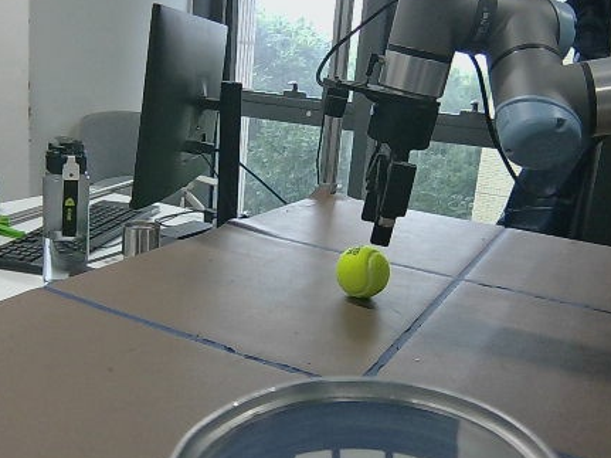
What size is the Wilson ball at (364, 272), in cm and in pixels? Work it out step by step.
Physical size ~ 6.5 cm
Opposite edges: (336, 272), (389, 272)
Apparent size = 389 - 336 = 53 px
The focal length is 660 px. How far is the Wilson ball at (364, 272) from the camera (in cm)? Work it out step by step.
Distance = focal length * physical size / apparent size = 660 * 6.5 / 53 = 80.9 cm
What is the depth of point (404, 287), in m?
0.892
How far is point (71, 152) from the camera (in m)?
1.000
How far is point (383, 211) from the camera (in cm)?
71.4
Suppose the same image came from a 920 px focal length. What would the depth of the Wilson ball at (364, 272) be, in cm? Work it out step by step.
Distance = focal length * physical size / apparent size = 920 * 6.5 / 53 = 112.8 cm
